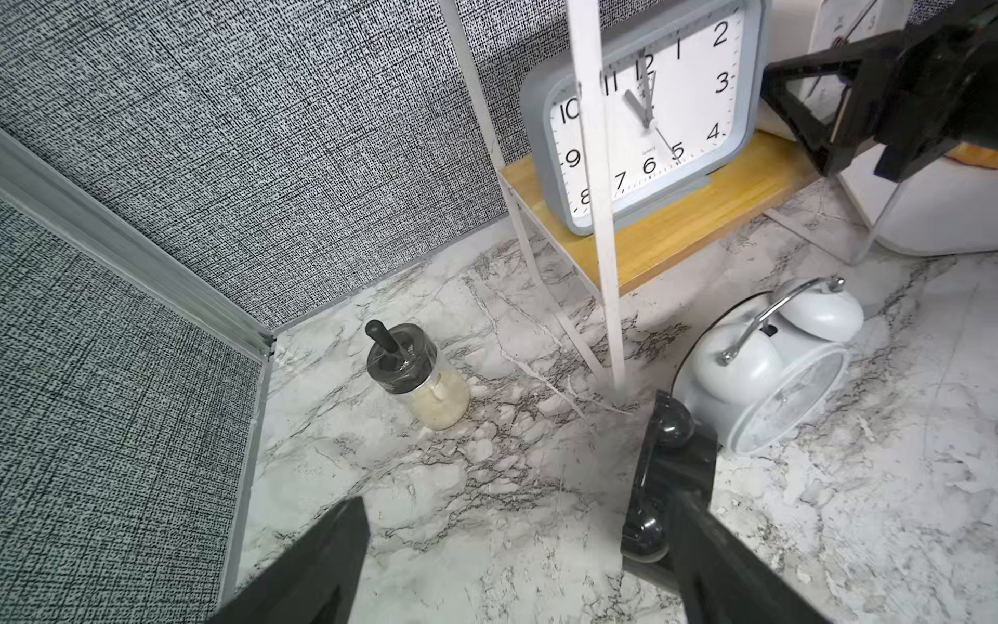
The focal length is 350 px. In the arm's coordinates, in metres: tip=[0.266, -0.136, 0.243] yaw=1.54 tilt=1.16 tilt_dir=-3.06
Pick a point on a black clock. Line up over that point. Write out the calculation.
Black clock: at (669, 464)
Going straight down, the gripper lands at: (592, 582)
Gap right in the picture ≈ 0.063 m
Gap up in the picture ≈ 0.046 m
Picture right, in the arm's axes = (cos(yaw), sin(yaw)) = (cos(1.54), sin(1.54)) = (0.031, 1.000)
Picture up, in the arm's axes = (-sin(yaw), cos(yaw)) = (-1.000, 0.031)
Move = gap right × picture right + gap up × picture up = 0.063 × (0.031, 1.000) + 0.046 × (-1.000, 0.031) = (-0.044, 0.064) m
New position = tip + move = (0.266, -0.136) + (-0.044, 0.064) = (0.222, -0.072) m
Distance to move = √((-0.044)² + 0.064²) = 0.078 m
Lined up to begin with (within 0.02 m)? 0.078 ≥ 0.02, so no
